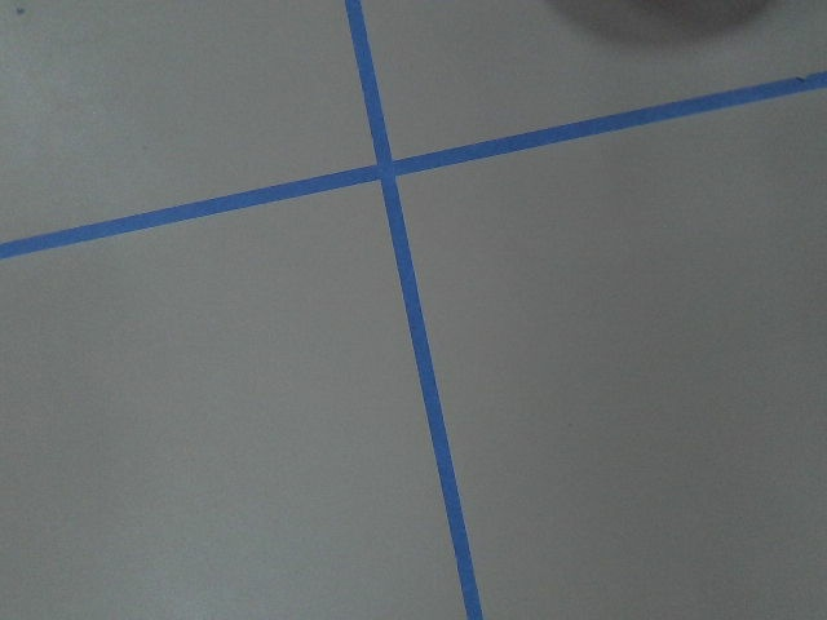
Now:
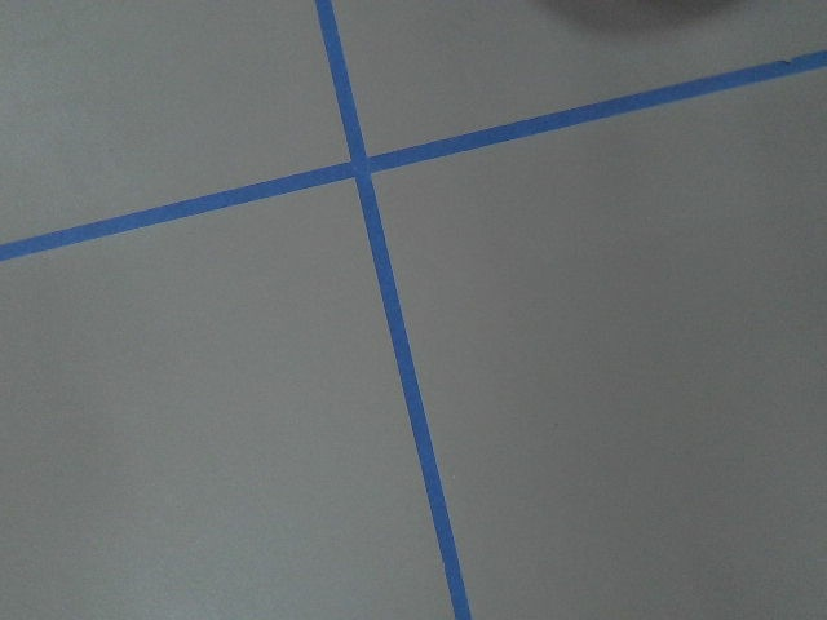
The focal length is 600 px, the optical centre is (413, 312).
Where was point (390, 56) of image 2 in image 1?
[418, 64]
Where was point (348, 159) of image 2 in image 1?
[374, 162]
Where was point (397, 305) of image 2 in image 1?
[417, 305]
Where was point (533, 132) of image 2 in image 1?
[554, 140]
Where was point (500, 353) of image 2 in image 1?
[517, 354]
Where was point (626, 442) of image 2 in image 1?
[638, 445]
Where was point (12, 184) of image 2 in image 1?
[47, 178]
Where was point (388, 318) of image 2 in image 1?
[408, 317]
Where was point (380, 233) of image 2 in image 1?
[403, 234]
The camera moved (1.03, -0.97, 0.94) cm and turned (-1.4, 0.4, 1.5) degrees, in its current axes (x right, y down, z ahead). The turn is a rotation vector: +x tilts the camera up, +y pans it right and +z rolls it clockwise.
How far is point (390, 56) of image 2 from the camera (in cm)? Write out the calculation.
Same point in image 1: (418, 64)
Lens distortion: small
With the camera's turn undone = (418, 64) rotated by (1.4, -0.4, -1.5) degrees = (407, 47)
Shift in x = 407 − 390 = 17 px
Pixels from centre = 407 − 413 = -6 px
Depth = (focal length × move right − pixels from centre × move ahead) ÷ shift = (600 × 1.03 − (-6) × 0.94) ÷ 17 = (618 − (-5.64)) ÷ 17 = 623.64 ÷ 17 = 36.7 cm
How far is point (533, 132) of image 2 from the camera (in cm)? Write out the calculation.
Same point in image 1: (554, 140)
Lens distortion: small
With the camera's turn undone = (554, 140) rotated by (1.4, -0.4, -1.5) degrees = (546, 121)
Shift in x = 546 − 533 = 13 px
Pixels from centre = 546 − 413 = 133 px
Depth = (focal length × move right − pixels from centre × move ahead) ÷ shift = (600 × 1.03 − 133 × 0.94) ÷ 13 = (618 − 125.02) ÷ 13 = 492.98 ÷ 13 = 37.9 cm
